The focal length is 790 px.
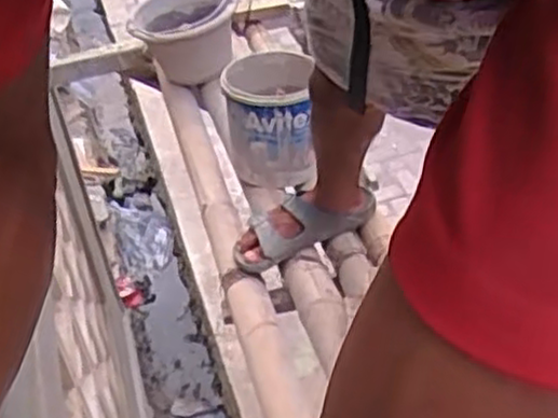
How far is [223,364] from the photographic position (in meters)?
2.897

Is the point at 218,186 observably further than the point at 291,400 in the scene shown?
Yes

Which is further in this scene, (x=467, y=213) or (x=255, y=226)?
(x=255, y=226)

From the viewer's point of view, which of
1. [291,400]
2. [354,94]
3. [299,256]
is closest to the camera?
[354,94]

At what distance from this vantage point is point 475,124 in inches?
8.35

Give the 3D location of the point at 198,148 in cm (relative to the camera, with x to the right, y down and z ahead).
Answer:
(-16.5, -12.4, 160.5)

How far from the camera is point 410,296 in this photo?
21.7 centimetres

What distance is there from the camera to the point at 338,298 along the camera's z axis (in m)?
1.161

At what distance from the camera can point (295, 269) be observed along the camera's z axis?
48.74 inches

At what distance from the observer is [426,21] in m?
0.600

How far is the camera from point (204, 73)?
5.534ft

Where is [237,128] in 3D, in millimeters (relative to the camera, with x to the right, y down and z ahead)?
(-71, -140, 1371)

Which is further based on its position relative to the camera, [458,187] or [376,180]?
[376,180]

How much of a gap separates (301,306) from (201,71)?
0.693 meters

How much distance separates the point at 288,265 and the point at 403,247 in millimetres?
1021

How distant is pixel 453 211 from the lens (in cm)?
21.1

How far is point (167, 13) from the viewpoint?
1727 millimetres

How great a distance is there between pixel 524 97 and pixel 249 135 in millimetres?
1163

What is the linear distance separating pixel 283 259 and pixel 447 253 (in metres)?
1.030

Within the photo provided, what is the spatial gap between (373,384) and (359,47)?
42.9cm

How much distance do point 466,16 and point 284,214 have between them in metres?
0.716

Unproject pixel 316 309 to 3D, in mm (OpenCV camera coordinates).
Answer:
(56, 148, 1161)

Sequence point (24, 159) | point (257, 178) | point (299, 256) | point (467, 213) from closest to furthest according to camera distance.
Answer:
point (467, 213) → point (24, 159) → point (299, 256) → point (257, 178)
